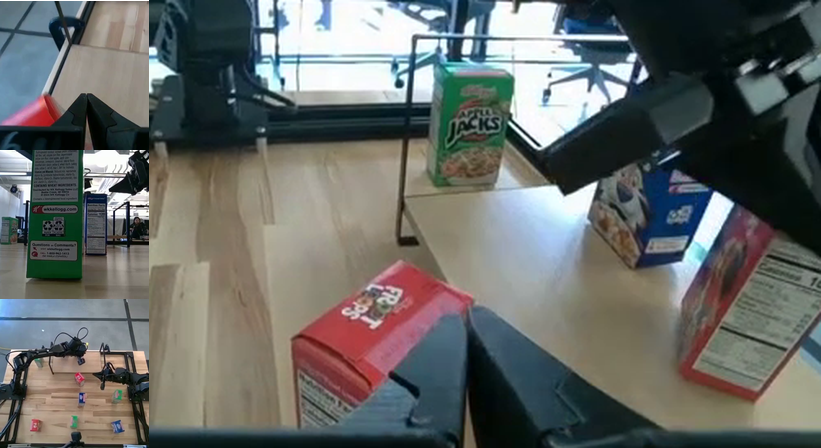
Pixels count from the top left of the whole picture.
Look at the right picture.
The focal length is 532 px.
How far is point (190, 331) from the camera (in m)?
0.366
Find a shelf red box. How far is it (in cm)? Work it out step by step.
Location: (749, 301)
Edge pixels: (716, 239), (820, 322)
Size in the image = sqrt((820 - 716)**2 + (322 - 239)**2) = 133 px
Actual size ~ 7.3 cm
Distance = focal length * actual size / size in the image = 532 * 7.3 / 133 = 29.2 cm
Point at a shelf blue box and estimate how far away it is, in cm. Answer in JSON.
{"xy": [645, 210], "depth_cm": 37.5}
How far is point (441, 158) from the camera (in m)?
0.557
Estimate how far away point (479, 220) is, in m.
0.439
